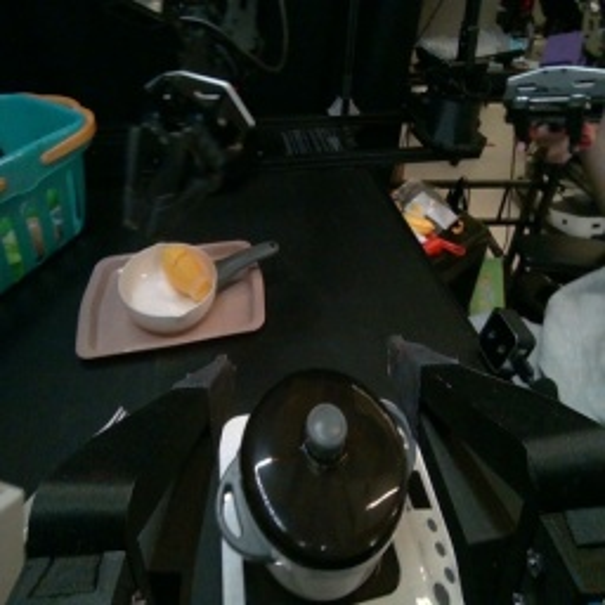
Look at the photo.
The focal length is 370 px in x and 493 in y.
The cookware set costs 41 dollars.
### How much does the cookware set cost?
41 dollars

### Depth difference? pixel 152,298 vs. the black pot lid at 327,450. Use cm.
roughly 24.3 centimetres

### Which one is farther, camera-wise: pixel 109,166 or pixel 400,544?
pixel 109,166

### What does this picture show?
It shows a robot workspace with cookware and a basket on a black tabletop, seen from above a gripper.

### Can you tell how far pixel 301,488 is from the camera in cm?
roughly 22.7 centimetres

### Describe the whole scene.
A robot's gripper jaws are on either side of a lidded pot on a dark table. Farther back, a small pan with something yellow in it rests on a pinkish tray, with a teal basket to the left. Robotic equipment and a cluttered room are visible in the background.

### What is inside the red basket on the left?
The basket on the left is teal rather than red, and some green items show through its side.

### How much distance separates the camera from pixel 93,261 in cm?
roughly 51.8 centimetres

